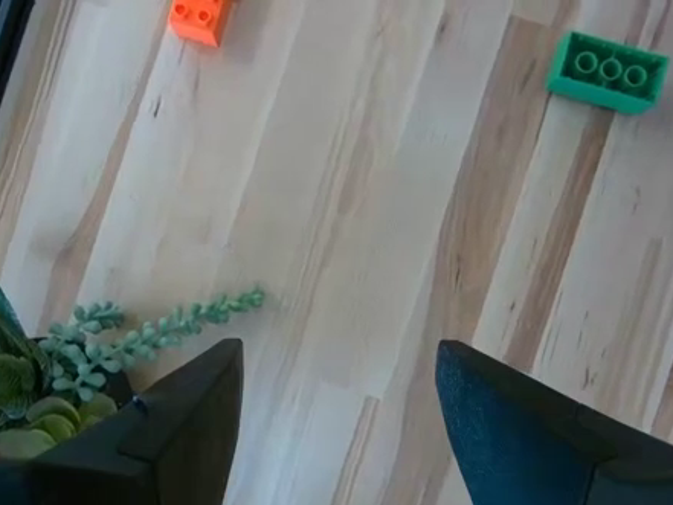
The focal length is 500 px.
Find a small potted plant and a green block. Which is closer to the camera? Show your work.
Small potted plant: pixel (14, 395), depth ≈ 24.9 cm
Green block: pixel (603, 73), depth ≈ 31.1 cm
Comparison: 24.9 < 31.1
Answer: small potted plant
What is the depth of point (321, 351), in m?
0.337
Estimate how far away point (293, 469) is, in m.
0.338
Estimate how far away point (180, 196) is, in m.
0.340
